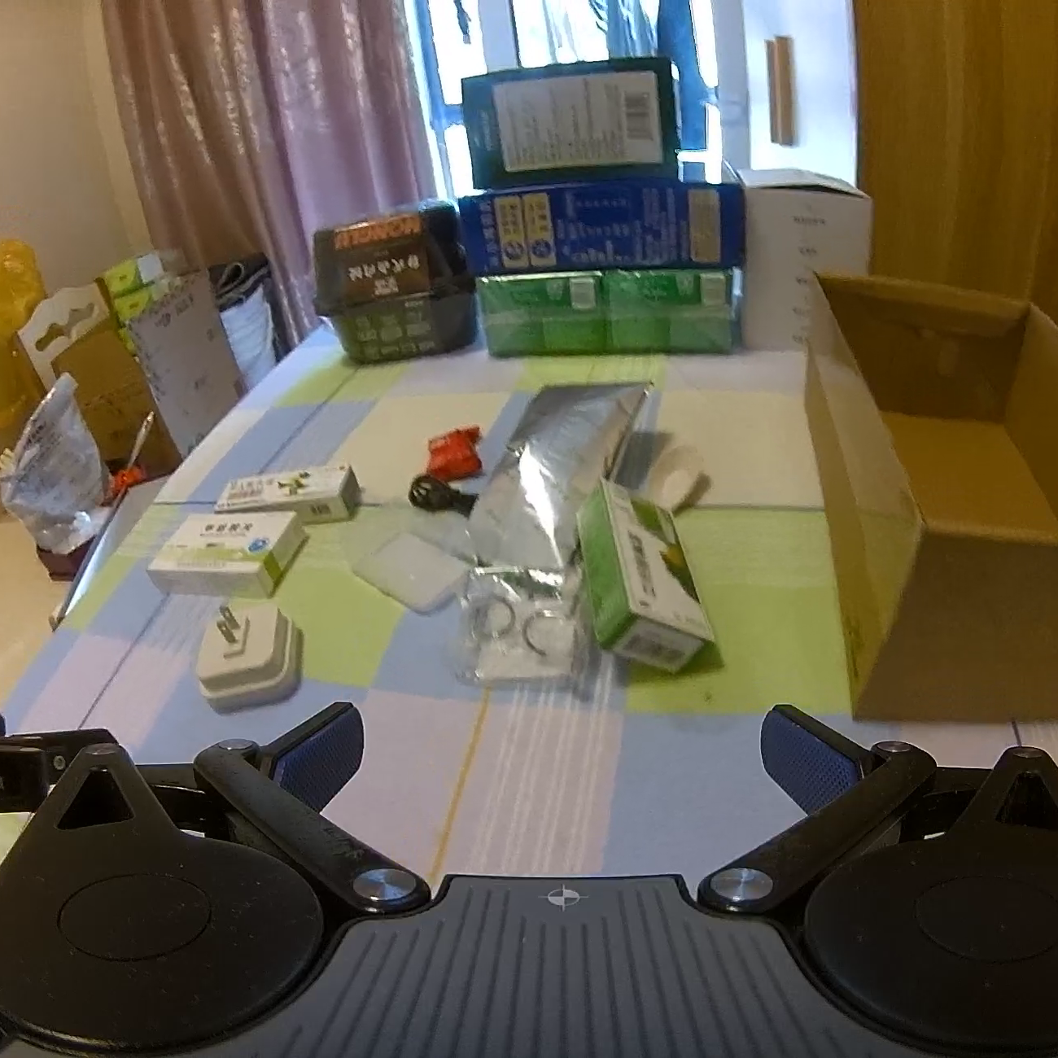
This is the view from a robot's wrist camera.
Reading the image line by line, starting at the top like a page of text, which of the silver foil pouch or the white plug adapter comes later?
the white plug adapter
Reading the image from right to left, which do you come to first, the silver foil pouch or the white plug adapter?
the silver foil pouch
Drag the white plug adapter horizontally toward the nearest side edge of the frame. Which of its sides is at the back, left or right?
right
